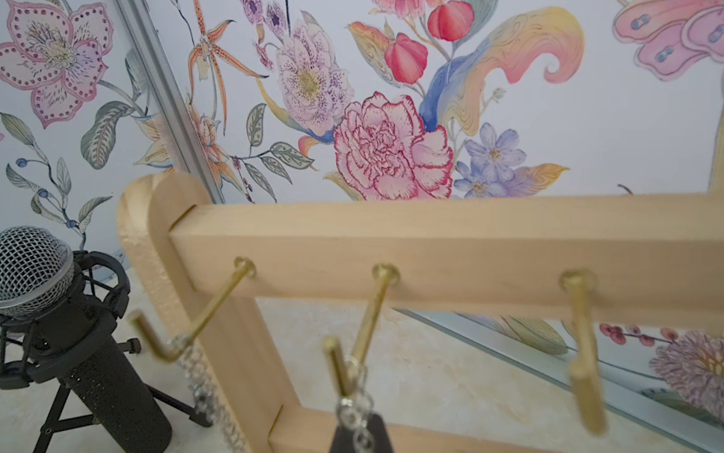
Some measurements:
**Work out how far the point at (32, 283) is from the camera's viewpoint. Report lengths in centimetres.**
Estimated at 24.4 centimetres.

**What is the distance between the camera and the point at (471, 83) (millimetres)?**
Its depth is about 311 millimetres.

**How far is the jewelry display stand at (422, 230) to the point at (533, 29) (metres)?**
Best guess: 0.231 metres.

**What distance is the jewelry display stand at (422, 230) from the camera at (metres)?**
0.091 metres or so.

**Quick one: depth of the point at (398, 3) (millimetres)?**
Depth: 319 millimetres.

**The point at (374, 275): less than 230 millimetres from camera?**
yep

